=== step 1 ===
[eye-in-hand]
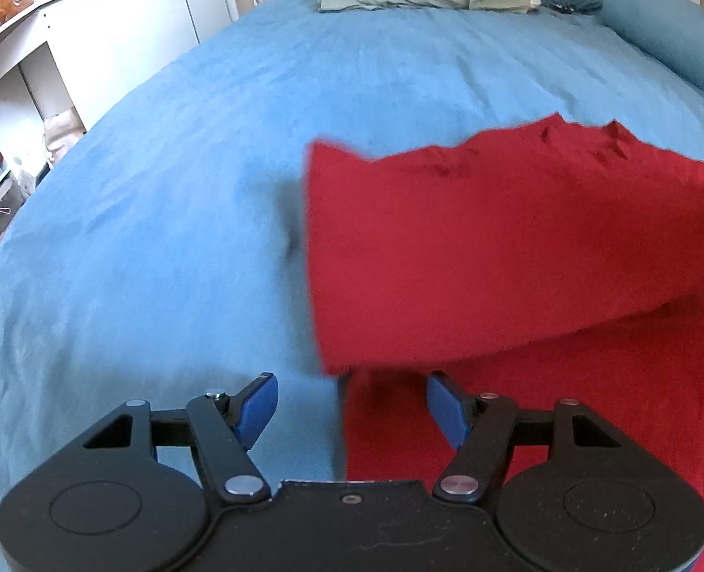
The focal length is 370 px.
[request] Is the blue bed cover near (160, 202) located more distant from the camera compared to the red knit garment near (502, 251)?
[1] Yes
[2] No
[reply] 1
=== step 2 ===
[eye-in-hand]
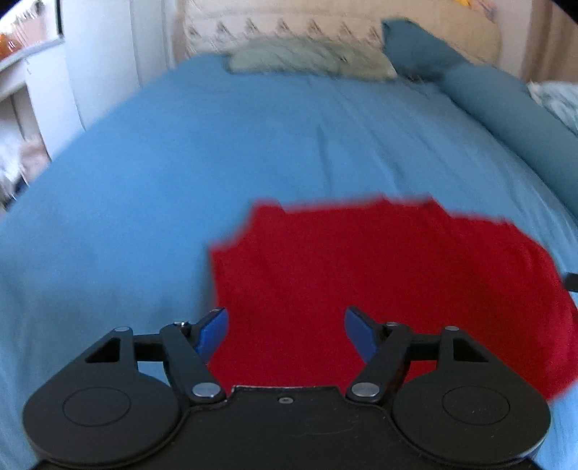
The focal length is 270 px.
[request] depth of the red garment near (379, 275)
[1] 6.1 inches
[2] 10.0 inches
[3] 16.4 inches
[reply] 2
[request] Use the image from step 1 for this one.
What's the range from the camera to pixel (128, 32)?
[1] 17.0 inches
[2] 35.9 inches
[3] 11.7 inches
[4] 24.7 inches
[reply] 4
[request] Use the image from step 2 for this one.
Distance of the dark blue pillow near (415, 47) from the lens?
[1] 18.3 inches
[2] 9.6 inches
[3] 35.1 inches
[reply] 3
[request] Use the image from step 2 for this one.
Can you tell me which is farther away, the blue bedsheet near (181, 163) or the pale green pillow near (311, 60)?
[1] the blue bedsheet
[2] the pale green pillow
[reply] 2
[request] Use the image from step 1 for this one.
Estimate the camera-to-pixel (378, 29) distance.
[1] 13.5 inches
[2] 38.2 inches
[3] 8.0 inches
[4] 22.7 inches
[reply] 4
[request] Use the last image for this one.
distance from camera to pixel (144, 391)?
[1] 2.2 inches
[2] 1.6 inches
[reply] 1
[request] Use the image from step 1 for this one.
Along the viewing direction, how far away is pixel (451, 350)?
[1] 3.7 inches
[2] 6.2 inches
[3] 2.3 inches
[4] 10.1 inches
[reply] 2
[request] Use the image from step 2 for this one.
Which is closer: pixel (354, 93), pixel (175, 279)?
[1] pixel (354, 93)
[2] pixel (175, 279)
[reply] 2
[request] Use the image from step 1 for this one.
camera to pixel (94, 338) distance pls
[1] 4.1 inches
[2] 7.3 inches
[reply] 2
